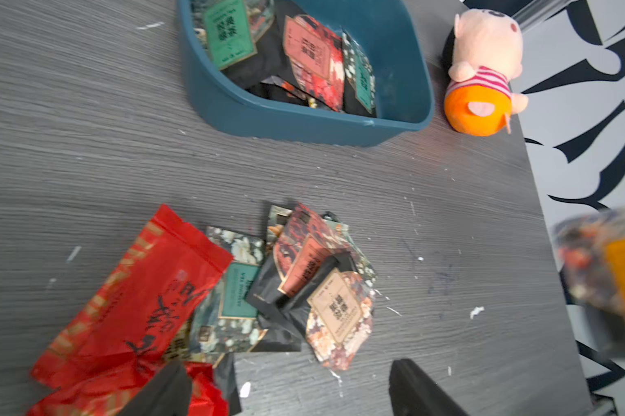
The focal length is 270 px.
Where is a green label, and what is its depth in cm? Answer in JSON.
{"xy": [229, 41], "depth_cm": 20.4}
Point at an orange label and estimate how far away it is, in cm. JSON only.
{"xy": [305, 47], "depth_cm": 23.4}
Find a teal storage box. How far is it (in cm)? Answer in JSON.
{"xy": [365, 10], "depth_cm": 30.1}
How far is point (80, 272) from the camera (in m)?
0.16
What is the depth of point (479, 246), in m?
0.39
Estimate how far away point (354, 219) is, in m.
0.28
